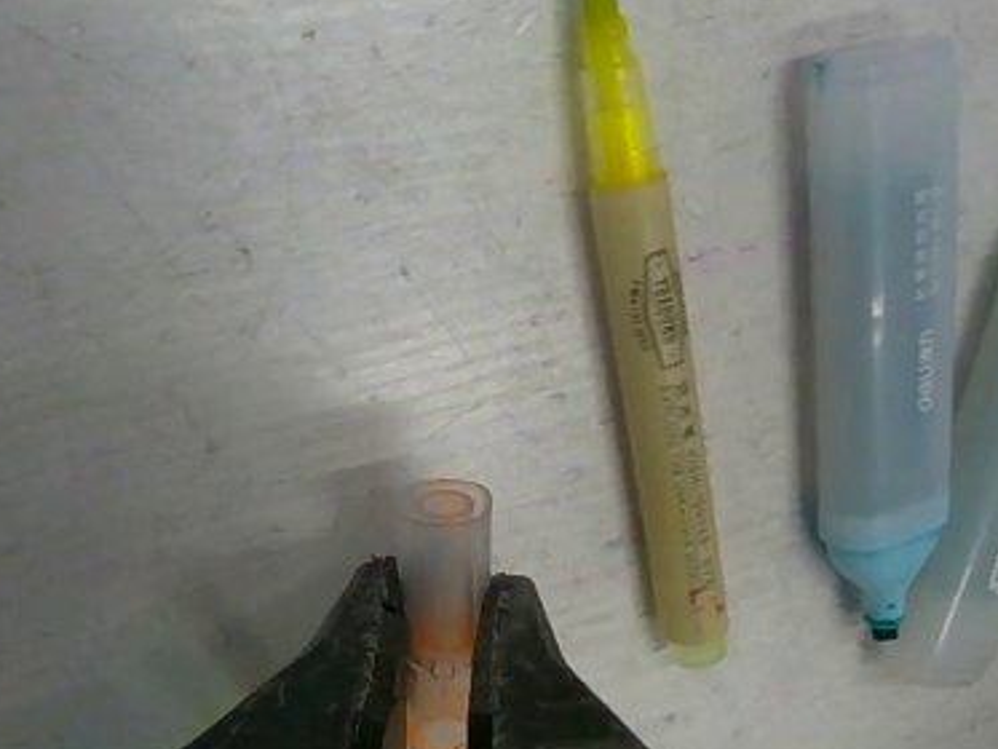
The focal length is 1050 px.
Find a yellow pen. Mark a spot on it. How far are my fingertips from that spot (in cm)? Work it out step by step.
Where the fingertips would meet: pixel (455, 596), depth ≈ 14.9 cm
Yellow pen: pixel (630, 180), depth ≈ 14.0 cm
Forward = object depth - fingertip depth = 14.0 - 14.9 = -0.9 cm
Right of the fingertips ≈ 2.3 cm
Down from the fingertips ≈ -5.6 cm
Total distance = sqrt(forward^2 + right^2 + down^2) = sqrt((-0.9)^2 + 2.3^2 + (-5.6)^2) = 6.1 cm
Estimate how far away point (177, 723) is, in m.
0.152
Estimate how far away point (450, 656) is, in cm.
14.6
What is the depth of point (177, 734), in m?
0.152
